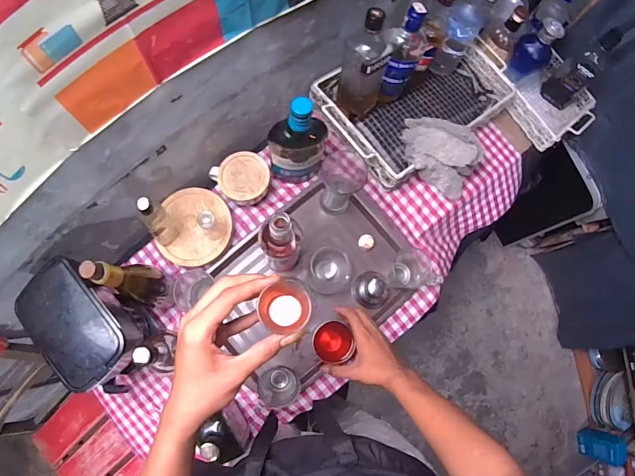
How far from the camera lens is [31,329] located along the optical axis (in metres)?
0.507

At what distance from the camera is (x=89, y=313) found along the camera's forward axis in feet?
1.720

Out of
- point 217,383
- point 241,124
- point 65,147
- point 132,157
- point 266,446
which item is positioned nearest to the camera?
point 217,383

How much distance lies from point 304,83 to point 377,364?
0.540 m

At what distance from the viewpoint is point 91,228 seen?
2.143ft

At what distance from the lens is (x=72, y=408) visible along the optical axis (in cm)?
94.7

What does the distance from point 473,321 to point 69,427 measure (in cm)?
154.7

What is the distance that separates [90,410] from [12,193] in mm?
800

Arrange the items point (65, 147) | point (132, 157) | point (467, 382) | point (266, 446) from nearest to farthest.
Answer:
1. point (65, 147)
2. point (266, 446)
3. point (132, 157)
4. point (467, 382)

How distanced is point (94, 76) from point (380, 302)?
0.657 meters

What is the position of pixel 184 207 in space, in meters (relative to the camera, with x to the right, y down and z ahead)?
(-0.262, -0.064, 0.775)

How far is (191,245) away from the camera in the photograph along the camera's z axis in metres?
0.763

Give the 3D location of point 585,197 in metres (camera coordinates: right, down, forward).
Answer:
(0.906, -0.160, 1.151)

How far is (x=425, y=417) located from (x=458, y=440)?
0.240 feet

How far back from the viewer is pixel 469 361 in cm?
154.1

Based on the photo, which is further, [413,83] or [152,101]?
[413,83]

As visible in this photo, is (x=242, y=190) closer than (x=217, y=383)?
No

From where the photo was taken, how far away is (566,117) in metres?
0.928

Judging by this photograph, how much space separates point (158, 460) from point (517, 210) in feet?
5.124

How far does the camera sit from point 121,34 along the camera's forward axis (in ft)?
1.184

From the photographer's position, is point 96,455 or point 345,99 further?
point 96,455

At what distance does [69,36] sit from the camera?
31.0 cm

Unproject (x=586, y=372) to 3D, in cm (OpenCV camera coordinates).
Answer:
(134.3, 61.3, 159.1)
